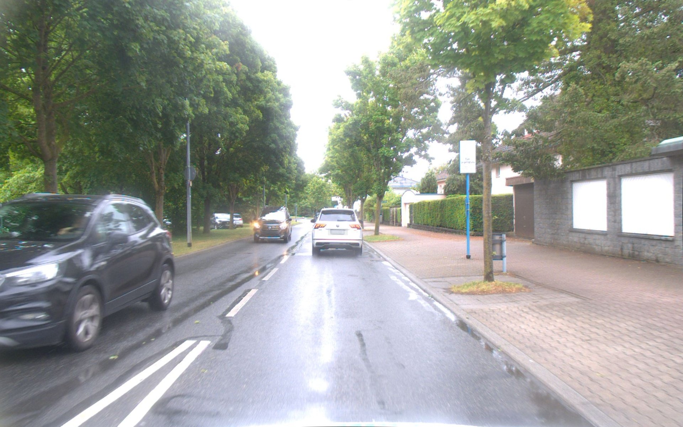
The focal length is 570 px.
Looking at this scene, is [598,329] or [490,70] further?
[490,70]

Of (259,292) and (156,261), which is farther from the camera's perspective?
(259,292)

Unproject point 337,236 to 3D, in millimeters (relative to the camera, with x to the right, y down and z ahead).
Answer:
(-317, 843, 19446)

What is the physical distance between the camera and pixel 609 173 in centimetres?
1551

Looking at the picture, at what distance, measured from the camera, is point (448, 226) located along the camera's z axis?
121 ft

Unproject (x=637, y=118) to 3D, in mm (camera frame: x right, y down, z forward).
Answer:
(8294, -2482, 16389)

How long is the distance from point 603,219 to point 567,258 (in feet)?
7.03

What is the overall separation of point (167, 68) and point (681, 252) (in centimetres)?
1328

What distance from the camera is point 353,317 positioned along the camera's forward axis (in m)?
8.15

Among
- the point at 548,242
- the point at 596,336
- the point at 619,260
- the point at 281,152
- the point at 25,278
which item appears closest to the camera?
the point at 25,278

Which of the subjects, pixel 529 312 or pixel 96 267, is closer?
pixel 96 267

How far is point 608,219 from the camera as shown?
15.8m

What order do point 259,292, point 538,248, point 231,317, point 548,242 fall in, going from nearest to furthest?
1. point 231,317
2. point 259,292
3. point 538,248
4. point 548,242

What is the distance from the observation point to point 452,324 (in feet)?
25.9

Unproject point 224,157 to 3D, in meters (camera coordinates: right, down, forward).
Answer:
(-7.86, -3.22, 36.84)

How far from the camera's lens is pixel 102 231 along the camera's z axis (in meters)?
7.72

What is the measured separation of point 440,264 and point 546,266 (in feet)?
9.37

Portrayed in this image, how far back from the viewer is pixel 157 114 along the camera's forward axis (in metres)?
21.5

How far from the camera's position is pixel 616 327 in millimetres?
7069

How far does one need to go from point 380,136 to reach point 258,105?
7510mm

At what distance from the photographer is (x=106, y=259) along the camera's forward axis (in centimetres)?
667

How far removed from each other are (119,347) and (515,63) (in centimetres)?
818

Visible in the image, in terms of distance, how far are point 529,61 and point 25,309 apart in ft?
29.2
